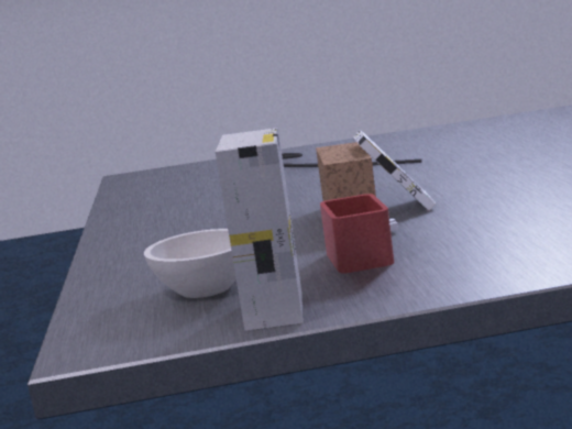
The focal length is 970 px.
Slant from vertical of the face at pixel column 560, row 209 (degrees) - 90 degrees
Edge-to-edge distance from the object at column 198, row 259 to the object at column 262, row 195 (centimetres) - 1.7 centimetres
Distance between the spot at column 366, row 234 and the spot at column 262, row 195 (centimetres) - 14.8 centimetres
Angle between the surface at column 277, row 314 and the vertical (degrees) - 0 degrees
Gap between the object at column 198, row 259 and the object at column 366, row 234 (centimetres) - 6.6 centimetres
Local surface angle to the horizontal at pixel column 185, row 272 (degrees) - 70 degrees
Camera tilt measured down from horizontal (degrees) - 14 degrees
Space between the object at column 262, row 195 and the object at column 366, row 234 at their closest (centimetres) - 5.4 centimetres
